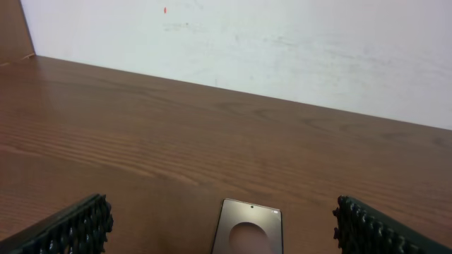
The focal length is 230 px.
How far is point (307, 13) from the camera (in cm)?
50.7
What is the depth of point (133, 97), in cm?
49.5
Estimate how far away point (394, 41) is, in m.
0.532
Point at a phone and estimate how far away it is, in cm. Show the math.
Position in the image: (248, 235)
Endpoints: (217, 226), (282, 226)
Size in the image = 282 - 217 = 65 px
True size ≈ 8.1 cm
Depth = focal length * true size / size in the image = 230 * 8.1 / 65 = 28.7 cm
